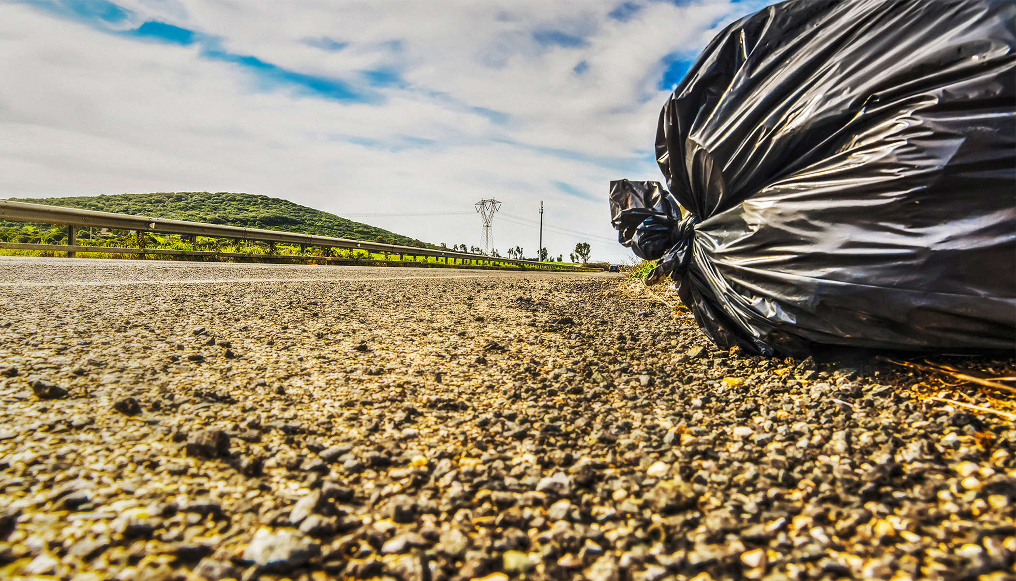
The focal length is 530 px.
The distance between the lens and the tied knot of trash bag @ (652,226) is 60.5 centimetres.
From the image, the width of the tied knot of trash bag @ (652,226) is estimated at 7.5 centimetres.
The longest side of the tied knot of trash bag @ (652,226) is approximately 13.0 centimetres.
